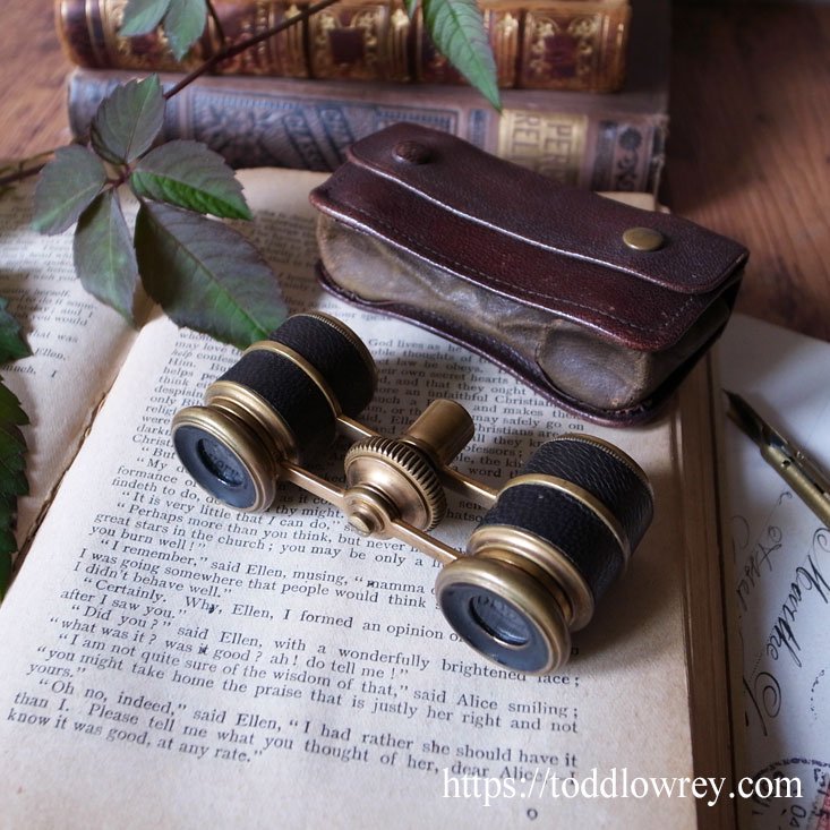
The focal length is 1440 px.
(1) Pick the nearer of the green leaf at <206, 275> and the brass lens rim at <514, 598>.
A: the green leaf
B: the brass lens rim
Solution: B: the brass lens rim
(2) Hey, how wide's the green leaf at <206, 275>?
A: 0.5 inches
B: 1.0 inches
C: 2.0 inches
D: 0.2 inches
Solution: B: 1.0 inches
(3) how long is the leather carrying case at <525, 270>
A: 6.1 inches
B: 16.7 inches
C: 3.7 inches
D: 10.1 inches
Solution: C: 3.7 inches
